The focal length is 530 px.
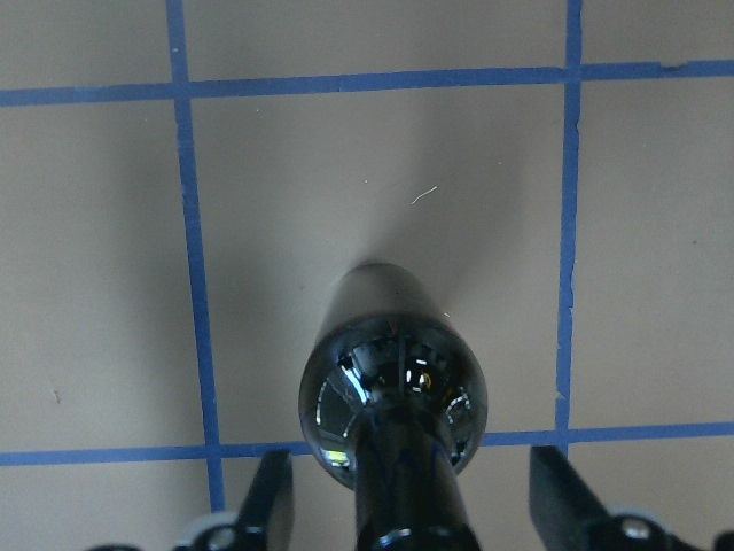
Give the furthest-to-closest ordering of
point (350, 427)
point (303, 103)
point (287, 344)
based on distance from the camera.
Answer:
point (287, 344) → point (303, 103) → point (350, 427)

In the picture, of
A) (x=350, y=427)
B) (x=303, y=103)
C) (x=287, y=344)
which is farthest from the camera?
(x=287, y=344)

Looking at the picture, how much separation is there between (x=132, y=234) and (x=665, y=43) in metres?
0.356

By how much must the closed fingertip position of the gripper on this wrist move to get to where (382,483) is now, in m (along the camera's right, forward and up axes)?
(-0.009, -0.023, 0.005)

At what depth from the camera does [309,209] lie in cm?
34.1

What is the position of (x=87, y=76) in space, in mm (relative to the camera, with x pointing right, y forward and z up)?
(-176, 325, 121)

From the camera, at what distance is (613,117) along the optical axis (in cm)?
33.2

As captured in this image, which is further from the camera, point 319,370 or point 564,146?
point 564,146

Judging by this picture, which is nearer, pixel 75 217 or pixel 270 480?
pixel 270 480

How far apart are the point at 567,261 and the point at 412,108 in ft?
0.462

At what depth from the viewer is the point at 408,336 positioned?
0.647 feet

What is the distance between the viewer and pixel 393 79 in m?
0.327

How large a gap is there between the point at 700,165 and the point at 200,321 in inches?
13.40

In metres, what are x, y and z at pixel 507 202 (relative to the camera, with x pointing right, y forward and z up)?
(0.086, 0.341, 0.045)

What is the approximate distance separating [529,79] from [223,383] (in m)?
0.280

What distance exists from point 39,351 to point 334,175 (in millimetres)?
231

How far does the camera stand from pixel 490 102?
1.083 feet

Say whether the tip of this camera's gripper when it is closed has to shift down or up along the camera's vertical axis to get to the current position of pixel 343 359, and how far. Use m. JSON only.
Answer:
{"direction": "up", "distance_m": 0.027}

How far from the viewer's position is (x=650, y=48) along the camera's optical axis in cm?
32.6

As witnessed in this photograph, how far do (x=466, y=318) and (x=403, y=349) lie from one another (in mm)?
168

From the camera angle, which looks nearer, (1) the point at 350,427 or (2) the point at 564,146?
(1) the point at 350,427

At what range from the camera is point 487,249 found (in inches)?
13.62

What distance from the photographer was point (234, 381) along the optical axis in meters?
0.360

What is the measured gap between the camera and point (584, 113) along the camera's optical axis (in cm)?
33.2

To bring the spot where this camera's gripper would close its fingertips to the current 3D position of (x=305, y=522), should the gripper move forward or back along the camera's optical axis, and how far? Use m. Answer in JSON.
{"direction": "back", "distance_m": 0.048}

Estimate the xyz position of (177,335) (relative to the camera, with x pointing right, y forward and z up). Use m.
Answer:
(-0.132, 0.354, -0.043)

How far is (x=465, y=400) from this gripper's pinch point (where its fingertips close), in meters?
0.042
